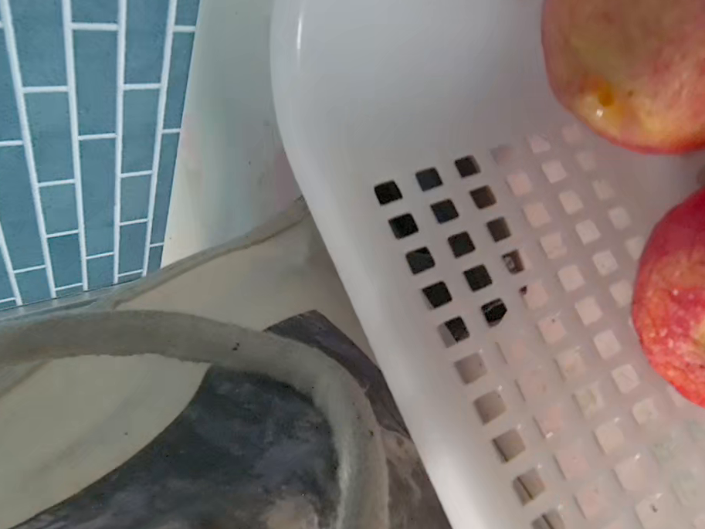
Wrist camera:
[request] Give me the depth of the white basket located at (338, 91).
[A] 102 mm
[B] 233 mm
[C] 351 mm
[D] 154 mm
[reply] D
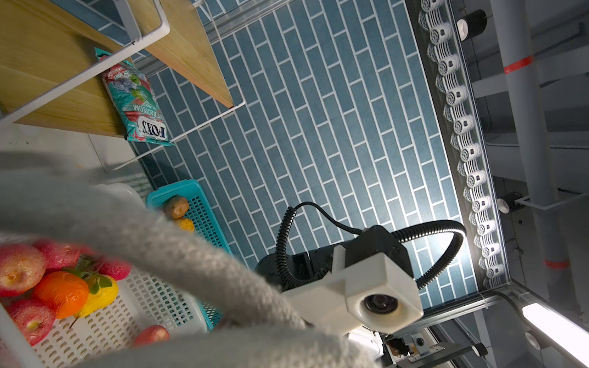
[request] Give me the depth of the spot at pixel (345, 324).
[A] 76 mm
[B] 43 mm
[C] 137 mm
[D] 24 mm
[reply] C
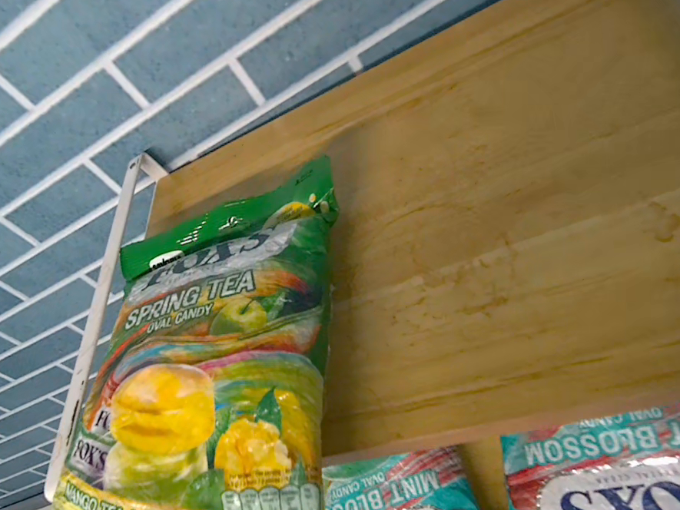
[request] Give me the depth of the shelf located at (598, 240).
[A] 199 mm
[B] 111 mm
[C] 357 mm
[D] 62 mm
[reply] A
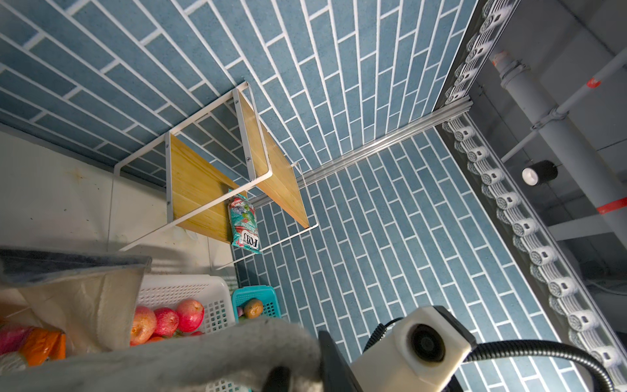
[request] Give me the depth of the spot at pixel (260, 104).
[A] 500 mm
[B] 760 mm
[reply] A
